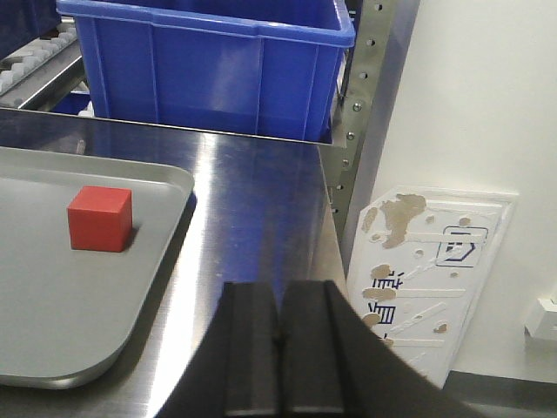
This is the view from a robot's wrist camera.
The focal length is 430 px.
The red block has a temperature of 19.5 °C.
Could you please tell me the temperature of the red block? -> It is 19.5 °C.
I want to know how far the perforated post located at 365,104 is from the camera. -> 27.4 in
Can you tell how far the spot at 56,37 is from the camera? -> 36.5 in
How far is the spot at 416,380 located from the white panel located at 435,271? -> 36.2 in
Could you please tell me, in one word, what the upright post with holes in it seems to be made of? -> Metal
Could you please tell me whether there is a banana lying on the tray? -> No, there is no banana on the tray.
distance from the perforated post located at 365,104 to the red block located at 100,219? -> 19.8 in
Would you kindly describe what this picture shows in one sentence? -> A red block sits on a grey tray on a dark, shiny surface, with a blue bin behind it, a metal post and white panels to the right, and dark gripper fingers at the bottom.
